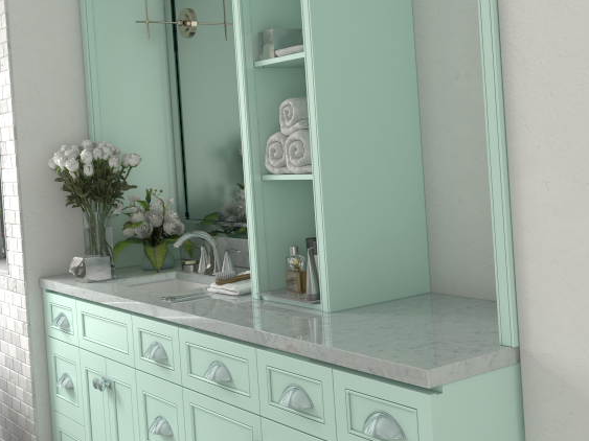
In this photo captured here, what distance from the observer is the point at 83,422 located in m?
4.25

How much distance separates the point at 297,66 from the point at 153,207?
4.53ft

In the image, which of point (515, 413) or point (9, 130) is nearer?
point (515, 413)

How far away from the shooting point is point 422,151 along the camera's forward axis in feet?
10.7

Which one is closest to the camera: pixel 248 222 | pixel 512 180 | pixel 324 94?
pixel 512 180

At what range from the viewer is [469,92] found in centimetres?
302

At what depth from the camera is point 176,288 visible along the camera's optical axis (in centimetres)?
446

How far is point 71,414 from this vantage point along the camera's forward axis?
4.37 metres

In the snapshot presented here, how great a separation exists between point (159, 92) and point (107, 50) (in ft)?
1.11

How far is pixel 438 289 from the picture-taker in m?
3.25

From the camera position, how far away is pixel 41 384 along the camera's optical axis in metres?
4.60

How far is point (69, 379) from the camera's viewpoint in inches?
172

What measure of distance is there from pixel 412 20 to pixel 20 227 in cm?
227

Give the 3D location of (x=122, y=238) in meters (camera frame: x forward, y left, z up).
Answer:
(4.73, 0.85, -0.09)

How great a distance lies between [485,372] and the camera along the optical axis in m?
2.33

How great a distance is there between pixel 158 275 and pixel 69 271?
1.29 ft

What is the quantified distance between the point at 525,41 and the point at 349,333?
99cm

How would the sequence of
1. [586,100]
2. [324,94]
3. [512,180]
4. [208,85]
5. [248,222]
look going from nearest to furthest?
[586,100]
[512,180]
[324,94]
[248,222]
[208,85]

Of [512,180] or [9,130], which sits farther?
[9,130]

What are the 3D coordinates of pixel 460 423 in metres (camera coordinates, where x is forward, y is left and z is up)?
(2.29, -0.41, -0.50)

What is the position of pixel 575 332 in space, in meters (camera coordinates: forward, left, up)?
(2.21, -0.68, -0.27)

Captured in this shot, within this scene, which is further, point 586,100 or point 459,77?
point 459,77

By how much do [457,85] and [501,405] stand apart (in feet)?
3.80
